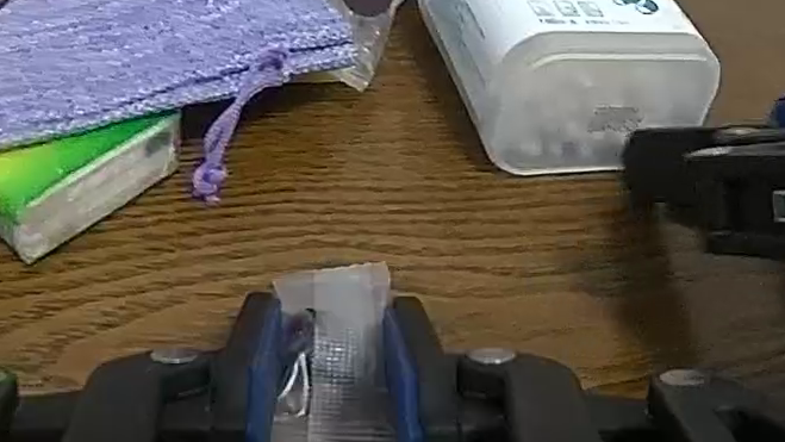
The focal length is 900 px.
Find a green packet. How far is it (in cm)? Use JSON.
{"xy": [39, 193], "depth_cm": 17.6}
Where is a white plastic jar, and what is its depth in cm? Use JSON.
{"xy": [562, 43], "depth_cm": 21.0}
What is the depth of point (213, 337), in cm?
17.5
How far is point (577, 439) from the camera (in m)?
0.082
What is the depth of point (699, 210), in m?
0.167
